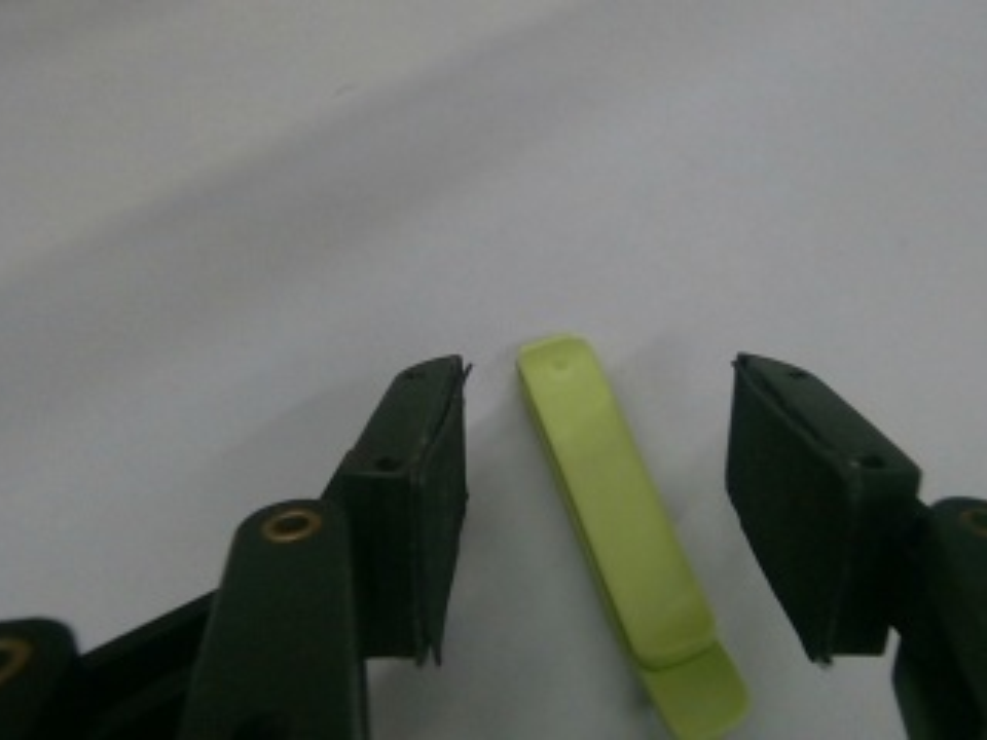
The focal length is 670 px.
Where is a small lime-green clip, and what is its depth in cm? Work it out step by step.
Position in the image: (618, 516)
Edge pixels: (589, 556), (668, 521)
Span in the image = √((668 − 589)² + (556 − 521)²) = 86 px
Physical span ≈ 1.4 cm
Depth = focal length × physical span / span in the image = 670 × 1.4 / 86 = 10.9 cm
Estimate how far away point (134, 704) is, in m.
0.06
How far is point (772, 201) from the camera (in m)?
0.15
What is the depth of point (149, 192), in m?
0.14
